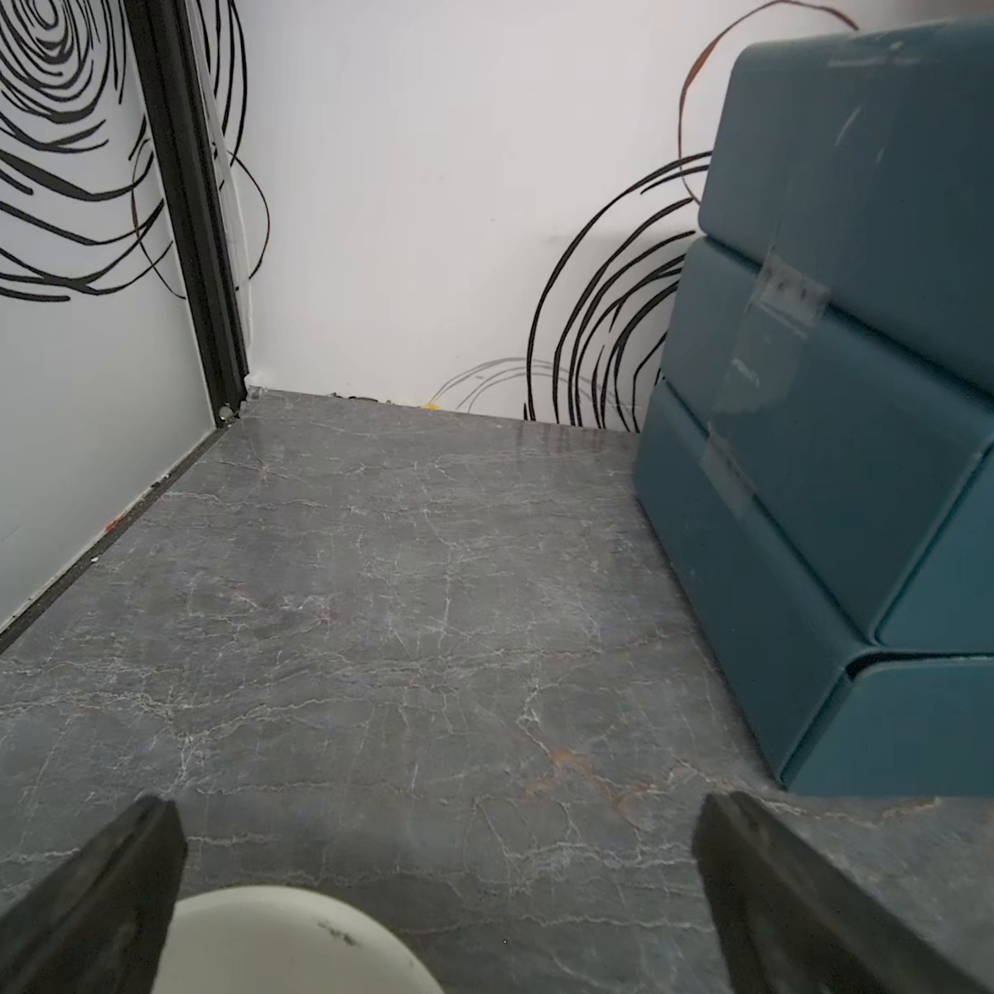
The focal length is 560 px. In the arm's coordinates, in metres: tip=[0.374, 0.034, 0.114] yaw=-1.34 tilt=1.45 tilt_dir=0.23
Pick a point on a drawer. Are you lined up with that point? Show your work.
Drawer: pixel (986, 171)
Spot straight below the gripper: (426, 962)
Error right in the image ≈ 0.129 m
Error up in the image ≈ 0.103 m
Image right, in the arm's axes = (cos(yaw), sin(yaw)) = (cos(-1.34), sin(-1.34)) = (0.229, -0.973)
Image up, in the arm's axes = (-sin(yaw), cos(yaw)) = (0.973, 0.229)
Move = error right * image right + error up * image up = 0.129 * (0.229, -0.973) + 0.103 * (0.973, 0.229) = (0.130, -0.102) m
Target = tip + move = (0.374, 0.034) + (0.130, -0.102) = (0.504, -0.068) m
Distance to move = sqrt(0.130^2 + (-0.102)^2) = 0.165 m
Lined up (within 0.02 m)? 0.165 >= 0.02, so no
